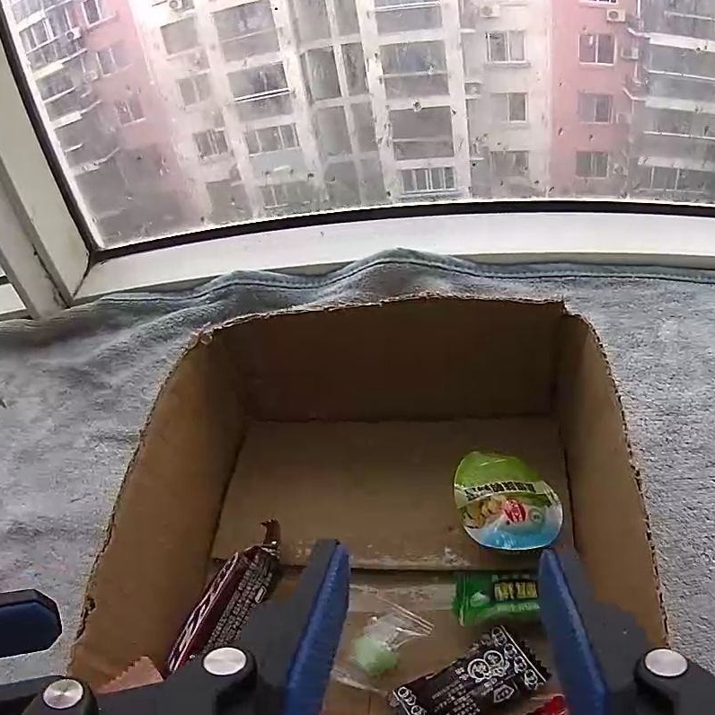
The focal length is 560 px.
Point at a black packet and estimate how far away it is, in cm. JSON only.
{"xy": [472, 681], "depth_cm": 17.3}
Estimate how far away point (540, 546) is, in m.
0.193
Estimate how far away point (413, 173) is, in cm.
33.3
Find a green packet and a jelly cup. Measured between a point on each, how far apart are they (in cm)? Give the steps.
Green packet: pixel (497, 597), depth ≈ 19.6 cm
Jelly cup: pixel (508, 501), depth ≈ 20.1 cm
Gap across the image ≈ 3.6 cm
Depth gap = 20.1 − 19.6 = 0.5 cm
Straight-line distance = √(gap across the image² + depth gap²) = √(3.6² + 0.5²) = 3.6 cm
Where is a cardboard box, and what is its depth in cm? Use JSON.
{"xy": [634, 533], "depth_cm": 15.5}
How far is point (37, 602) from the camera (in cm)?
11.0
